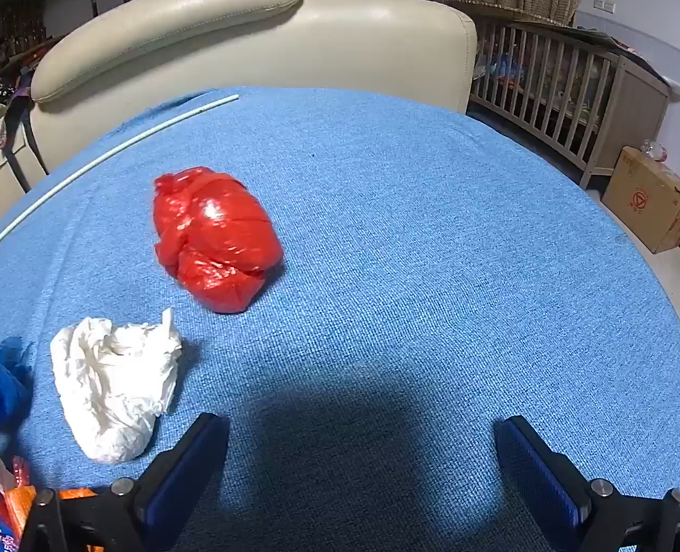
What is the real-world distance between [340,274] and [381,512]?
0.11 m

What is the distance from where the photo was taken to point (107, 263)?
0.19 metres

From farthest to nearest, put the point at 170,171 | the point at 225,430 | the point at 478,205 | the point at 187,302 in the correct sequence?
the point at 170,171 > the point at 478,205 > the point at 187,302 > the point at 225,430

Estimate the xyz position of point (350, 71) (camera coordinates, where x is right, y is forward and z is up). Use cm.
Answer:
(1.4, 51.5, 37.6)

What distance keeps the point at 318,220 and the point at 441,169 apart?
0.379 feet

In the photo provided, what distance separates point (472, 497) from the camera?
0.289 ft

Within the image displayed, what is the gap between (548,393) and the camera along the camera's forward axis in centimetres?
11.3

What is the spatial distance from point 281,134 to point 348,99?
5.76 inches

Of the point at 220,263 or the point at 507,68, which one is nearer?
the point at 220,263

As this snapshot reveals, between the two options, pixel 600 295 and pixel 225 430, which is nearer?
pixel 225 430

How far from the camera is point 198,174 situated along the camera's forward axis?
15.5cm

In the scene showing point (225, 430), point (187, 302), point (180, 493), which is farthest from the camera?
point (187, 302)

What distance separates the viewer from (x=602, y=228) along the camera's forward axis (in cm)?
19.5

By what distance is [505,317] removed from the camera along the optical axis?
142 mm

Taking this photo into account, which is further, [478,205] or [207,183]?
[478,205]

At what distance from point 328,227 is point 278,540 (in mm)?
162

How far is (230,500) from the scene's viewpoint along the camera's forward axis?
9.2 cm

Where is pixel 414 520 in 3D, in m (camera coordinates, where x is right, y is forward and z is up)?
(0.024, 0.085, -0.081)

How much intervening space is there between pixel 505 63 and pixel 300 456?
2.26m

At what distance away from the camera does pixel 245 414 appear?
116mm

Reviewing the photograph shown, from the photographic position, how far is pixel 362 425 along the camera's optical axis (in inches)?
4.38

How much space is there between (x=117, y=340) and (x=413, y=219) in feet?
0.56

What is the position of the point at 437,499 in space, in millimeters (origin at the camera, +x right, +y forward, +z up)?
(33, 89, -75)
